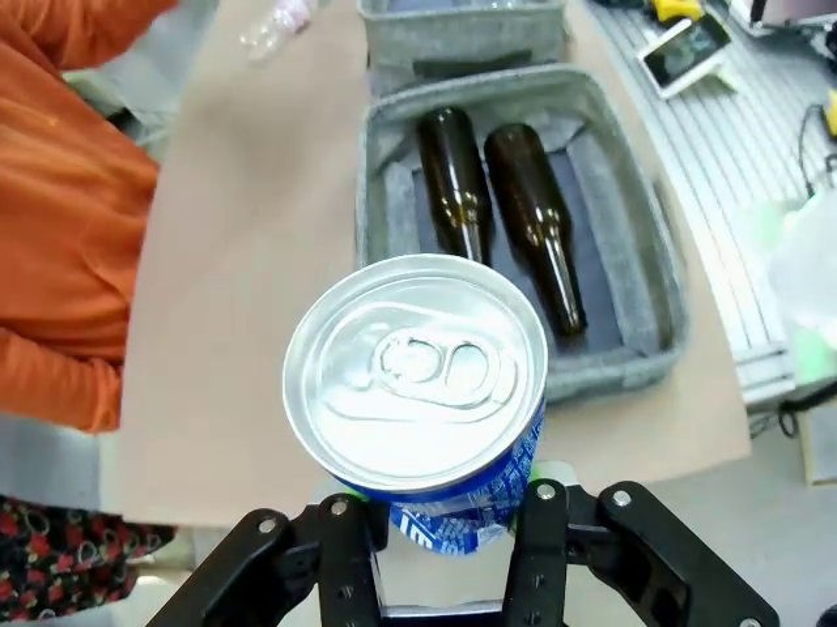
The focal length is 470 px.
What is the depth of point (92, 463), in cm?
138.8
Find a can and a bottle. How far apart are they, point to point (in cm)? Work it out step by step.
Can: at (413, 372), depth ≈ 10.4 cm
Bottle: at (532, 208), depth ≈ 36.6 cm
Difference across the image ≈ 13.8 cm
Depth difference = 36.6 − 10.4 = 26.2 cm
Total distance = √(difference across the image² + depth difference²) = √(13.8² + 26.2²) = 29.6 cm
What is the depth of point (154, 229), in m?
0.52
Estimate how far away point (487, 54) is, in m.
0.43
